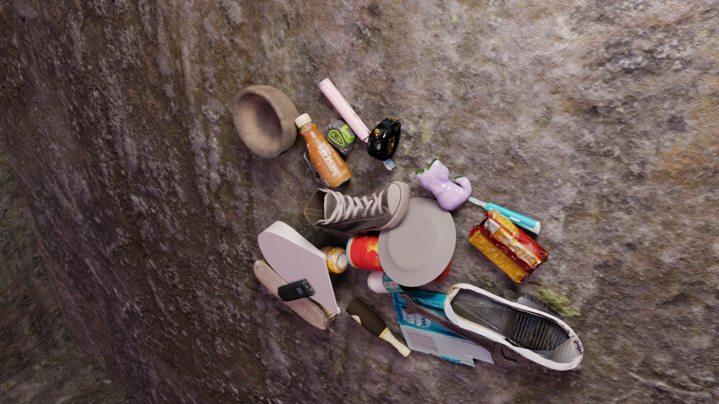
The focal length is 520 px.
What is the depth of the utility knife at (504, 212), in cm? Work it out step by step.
Opposite edges: (470, 196), (540, 229)
Actual size parallel to the image plane ~ 14.0 cm
Size in the image = sqrt((540 - 470)**2 + (229 - 196)**2) = 77 px
Depth = focal length * actual size / size in the image = 520 * 14.0 / 77 = 94.5 cm
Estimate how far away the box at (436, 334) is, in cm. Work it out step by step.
Opposite edges: (392, 294), (493, 362)
Actual size parallel to the image plane ~ 26.8 cm
Size in the image = sqrt((493 - 392)**2 + (362 - 294)**2) = 122 px
Depth = focal length * actual size / size in the image = 520 * 26.8 / 122 = 114.2 cm
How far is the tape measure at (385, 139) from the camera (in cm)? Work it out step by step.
Opposite edges: (385, 118), (385, 160)
Actual size parallel to the image plane ~ 8.0 cm
Size in the image = 160 - 118 = 42 px
Depth = focal length * actual size / size in the image = 520 * 8.0 / 42 = 99.0 cm
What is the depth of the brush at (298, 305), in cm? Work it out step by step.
Opposite edges: (252, 267), (330, 323)
Actual size parallel to the image plane ~ 26.0 cm
Size in the image = sqrt((330 - 252)**2 + (323 - 267)**2) = 96 px
Depth = focal length * actual size / size in the image = 520 * 26.0 / 96 = 140.8 cm
